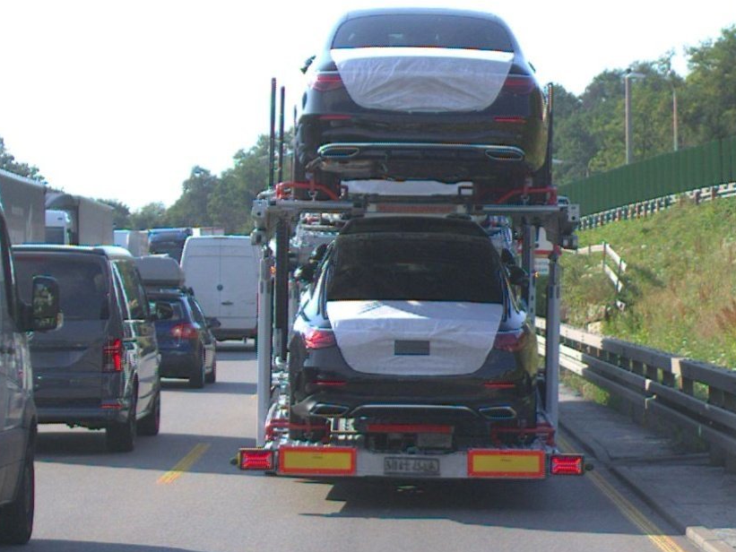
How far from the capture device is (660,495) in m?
24.3

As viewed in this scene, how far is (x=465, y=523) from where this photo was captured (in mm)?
21598

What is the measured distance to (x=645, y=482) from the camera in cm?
2579

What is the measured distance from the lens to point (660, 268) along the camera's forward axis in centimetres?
7177

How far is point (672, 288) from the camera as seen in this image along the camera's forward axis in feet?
226

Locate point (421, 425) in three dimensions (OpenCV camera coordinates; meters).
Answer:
(0.41, 1.13, 23.43)

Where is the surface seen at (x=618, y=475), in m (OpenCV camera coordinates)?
(2.16, 1.71, 26.42)

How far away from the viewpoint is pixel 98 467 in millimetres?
27000

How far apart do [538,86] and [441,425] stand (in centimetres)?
301

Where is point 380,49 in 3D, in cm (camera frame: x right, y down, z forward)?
(9, -162, 2213)

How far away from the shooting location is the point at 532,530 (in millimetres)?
20970

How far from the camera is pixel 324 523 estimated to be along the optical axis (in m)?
21.3

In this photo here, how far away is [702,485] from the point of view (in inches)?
967

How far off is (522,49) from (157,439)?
27.4 ft
